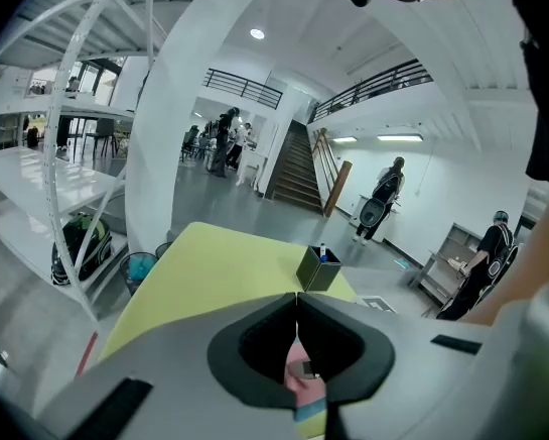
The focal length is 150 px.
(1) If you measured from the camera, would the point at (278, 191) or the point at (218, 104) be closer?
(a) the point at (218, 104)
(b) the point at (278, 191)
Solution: (b) the point at (278, 191)
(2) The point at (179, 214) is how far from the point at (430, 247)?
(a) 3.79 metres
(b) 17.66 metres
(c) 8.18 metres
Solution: (a) 3.79 metres
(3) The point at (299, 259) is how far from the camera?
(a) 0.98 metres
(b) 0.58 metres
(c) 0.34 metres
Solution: (b) 0.58 metres
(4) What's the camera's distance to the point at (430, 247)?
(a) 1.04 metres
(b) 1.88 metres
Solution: (b) 1.88 metres
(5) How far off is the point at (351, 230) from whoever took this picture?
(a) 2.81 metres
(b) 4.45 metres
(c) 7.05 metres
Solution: (a) 2.81 metres
